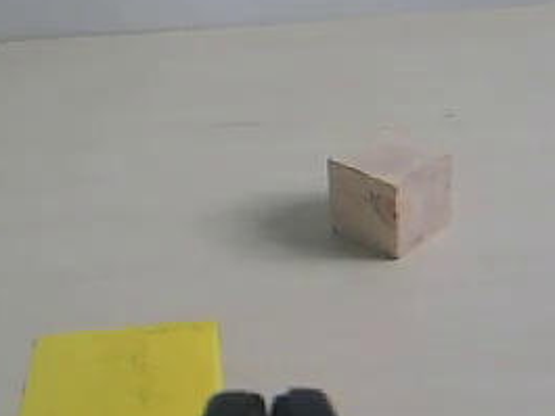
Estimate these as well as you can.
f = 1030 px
Operator: Find the tiny pale cube and give the pixel.
Robot: (390, 199)
Operator: What's the depth of the spot at pixel (403, 193) in this frame? In cm, please.
Robot: Approx. 44.2 cm.
